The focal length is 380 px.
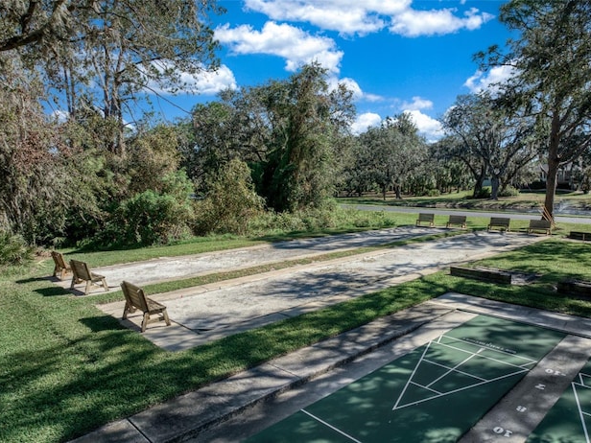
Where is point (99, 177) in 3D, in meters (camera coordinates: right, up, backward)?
(-8.43, 1.88, -16.42)

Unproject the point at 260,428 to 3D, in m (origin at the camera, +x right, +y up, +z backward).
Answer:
(-0.38, -2.25, -4.14)

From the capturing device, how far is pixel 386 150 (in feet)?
167

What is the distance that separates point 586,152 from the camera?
3371cm

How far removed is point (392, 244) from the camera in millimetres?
15767

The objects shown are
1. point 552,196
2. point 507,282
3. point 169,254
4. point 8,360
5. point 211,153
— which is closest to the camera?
point 8,360

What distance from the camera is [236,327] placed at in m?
6.91

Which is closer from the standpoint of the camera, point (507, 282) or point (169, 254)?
point (507, 282)

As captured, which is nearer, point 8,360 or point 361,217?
point 8,360

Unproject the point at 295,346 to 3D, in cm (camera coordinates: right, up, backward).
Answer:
(1, -196, -596)

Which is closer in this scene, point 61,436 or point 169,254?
point 61,436

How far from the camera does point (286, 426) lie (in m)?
4.14

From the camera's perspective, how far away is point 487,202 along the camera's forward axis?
40314mm

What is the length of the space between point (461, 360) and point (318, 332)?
7.45 ft

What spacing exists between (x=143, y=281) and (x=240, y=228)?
8.96 metres

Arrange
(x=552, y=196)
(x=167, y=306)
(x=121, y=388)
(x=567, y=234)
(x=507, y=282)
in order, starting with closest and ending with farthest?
(x=121, y=388) → (x=167, y=306) → (x=507, y=282) → (x=567, y=234) → (x=552, y=196)

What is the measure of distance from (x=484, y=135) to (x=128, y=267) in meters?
41.5

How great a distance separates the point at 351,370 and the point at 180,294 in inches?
198

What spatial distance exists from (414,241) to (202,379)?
13.7m

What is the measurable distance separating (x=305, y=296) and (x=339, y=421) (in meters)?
4.68

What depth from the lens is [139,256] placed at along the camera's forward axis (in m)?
13.5

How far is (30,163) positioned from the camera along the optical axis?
12.5m

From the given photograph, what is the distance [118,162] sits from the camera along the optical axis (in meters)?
17.2
